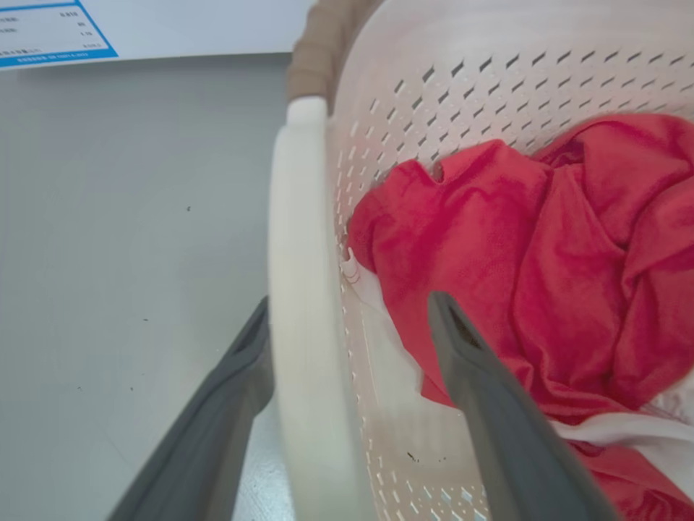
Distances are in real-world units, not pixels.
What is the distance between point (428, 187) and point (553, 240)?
0.241 feet

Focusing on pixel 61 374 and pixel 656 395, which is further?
pixel 61 374

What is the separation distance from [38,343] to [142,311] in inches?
2.34

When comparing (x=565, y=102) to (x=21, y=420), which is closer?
(x=565, y=102)

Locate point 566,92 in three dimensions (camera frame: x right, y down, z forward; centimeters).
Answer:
(11.0, -8.5, 16.6)

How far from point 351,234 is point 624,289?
14.3 cm

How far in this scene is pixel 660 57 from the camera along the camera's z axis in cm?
14.8

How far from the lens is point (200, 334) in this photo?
20.8cm

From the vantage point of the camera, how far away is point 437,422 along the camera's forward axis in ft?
0.677

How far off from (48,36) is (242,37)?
0.323 feet

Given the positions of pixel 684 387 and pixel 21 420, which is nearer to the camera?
pixel 684 387

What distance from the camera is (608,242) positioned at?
16.6 centimetres

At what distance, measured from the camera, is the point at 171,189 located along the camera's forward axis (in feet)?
0.706

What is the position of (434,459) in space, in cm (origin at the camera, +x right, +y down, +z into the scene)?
(5.0, 11.6, 20.3)

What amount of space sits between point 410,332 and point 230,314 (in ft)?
0.345

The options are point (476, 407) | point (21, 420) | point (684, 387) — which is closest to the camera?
point (476, 407)

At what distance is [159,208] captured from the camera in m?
0.213

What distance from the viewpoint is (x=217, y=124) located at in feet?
0.726

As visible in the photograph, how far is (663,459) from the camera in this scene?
0.126 meters

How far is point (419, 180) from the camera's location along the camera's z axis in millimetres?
199

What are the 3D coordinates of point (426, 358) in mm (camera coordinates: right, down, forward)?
(45, 55, 198)

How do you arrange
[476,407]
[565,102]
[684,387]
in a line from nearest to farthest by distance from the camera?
[476,407]
[684,387]
[565,102]
